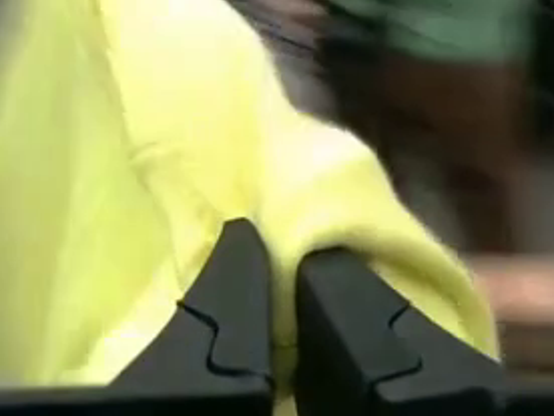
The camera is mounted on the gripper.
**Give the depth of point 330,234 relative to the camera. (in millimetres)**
96mm from the camera.

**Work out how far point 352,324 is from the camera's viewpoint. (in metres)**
Maybe 0.074m.

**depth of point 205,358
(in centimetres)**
I'd say 6.5cm.

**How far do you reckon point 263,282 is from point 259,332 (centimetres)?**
Roughly 1.3cm.

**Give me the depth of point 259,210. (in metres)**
Around 0.107m.

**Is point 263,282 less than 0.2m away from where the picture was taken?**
yep

